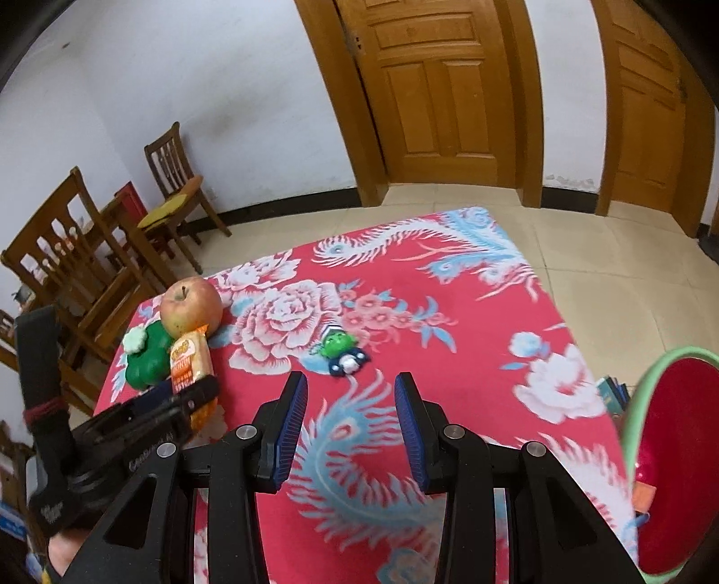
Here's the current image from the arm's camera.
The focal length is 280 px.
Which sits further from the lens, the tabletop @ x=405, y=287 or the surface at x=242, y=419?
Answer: The tabletop @ x=405, y=287.
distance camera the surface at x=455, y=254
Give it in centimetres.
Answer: ~25.6cm.
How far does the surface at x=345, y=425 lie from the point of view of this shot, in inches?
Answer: ~6.9in.
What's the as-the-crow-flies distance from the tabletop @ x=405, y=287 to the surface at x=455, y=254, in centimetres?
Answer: ~6.5cm.
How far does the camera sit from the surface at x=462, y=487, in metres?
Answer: ~0.054m.
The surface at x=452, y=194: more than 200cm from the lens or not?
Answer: No.
